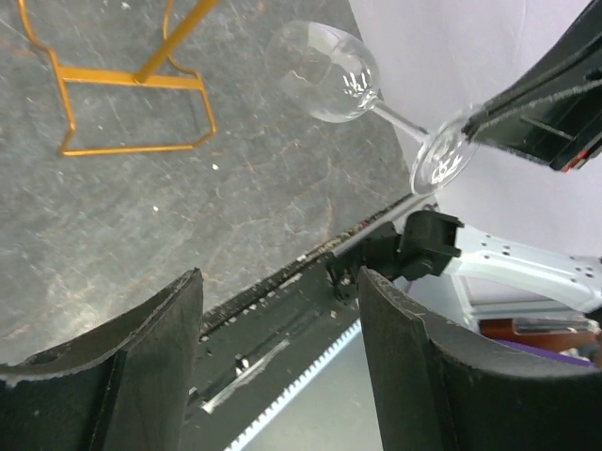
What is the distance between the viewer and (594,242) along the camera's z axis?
733 millimetres

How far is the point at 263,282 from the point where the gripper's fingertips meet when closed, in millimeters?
366

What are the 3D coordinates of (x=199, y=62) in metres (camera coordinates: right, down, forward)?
(-0.127, -0.204, 0.505)

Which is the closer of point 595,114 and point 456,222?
point 595,114

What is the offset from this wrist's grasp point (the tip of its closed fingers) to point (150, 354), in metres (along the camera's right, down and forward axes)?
(-0.025, 0.009, -0.063)

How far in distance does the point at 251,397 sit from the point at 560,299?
413 millimetres

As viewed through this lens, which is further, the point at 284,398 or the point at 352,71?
the point at 284,398

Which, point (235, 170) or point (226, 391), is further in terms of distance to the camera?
point (235, 170)

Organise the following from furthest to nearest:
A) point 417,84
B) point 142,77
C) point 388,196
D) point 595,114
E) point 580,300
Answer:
point 417,84
point 388,196
point 580,300
point 142,77
point 595,114

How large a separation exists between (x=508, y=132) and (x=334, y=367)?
399 millimetres

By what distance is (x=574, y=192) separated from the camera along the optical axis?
726 mm

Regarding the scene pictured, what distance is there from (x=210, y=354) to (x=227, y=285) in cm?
7.9

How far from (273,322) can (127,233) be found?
8.18 inches

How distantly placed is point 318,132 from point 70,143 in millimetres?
375

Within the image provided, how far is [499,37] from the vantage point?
0.716 m

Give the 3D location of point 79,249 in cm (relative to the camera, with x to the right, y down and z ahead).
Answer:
(-20.2, 2.2, 36.2)

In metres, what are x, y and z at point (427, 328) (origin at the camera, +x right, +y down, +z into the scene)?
(0.028, 0.023, 0.091)

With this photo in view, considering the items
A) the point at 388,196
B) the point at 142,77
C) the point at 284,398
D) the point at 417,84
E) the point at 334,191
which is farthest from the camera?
the point at 417,84

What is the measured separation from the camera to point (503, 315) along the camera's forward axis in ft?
2.853

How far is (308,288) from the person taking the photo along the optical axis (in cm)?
55.9

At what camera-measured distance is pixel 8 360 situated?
309 mm

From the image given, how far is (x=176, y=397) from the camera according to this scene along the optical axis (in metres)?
0.107

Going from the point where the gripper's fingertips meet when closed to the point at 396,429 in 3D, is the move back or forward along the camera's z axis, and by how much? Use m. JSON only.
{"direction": "back", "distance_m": 0.050}

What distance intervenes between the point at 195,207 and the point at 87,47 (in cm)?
19.5

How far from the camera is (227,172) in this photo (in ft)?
1.645

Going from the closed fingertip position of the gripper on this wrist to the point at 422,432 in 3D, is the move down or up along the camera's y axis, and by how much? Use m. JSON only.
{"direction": "down", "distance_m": 0.022}

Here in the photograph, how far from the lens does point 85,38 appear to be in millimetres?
404
